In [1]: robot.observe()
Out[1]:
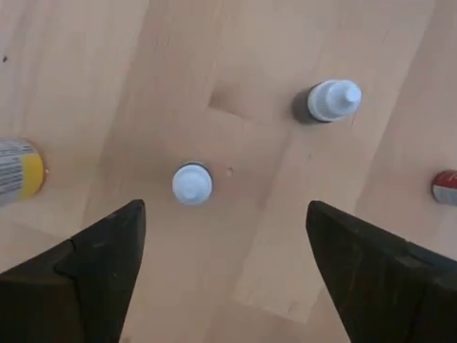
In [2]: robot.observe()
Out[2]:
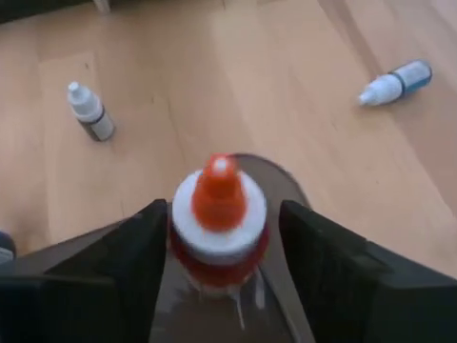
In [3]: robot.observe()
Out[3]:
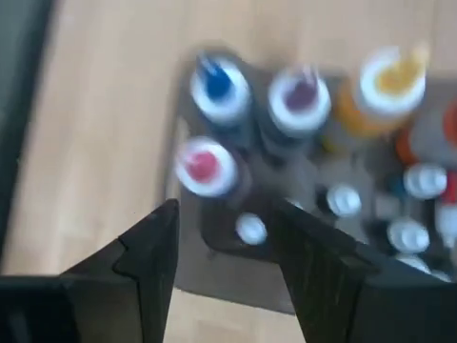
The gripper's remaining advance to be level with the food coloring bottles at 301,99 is 2 inches.
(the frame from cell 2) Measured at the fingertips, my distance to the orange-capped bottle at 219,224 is 1 inch.
